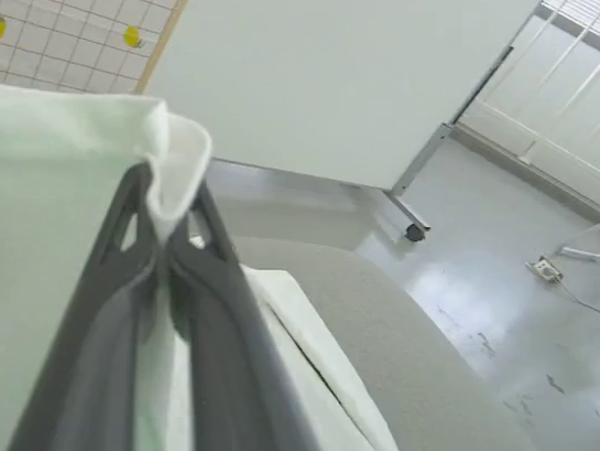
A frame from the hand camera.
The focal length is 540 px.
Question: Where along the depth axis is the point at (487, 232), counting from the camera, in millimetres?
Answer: 2571 mm

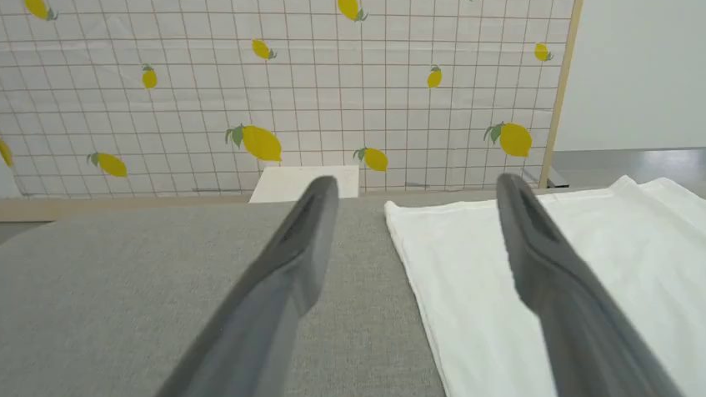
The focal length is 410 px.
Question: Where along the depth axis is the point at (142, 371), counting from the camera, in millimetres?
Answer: 297 mm

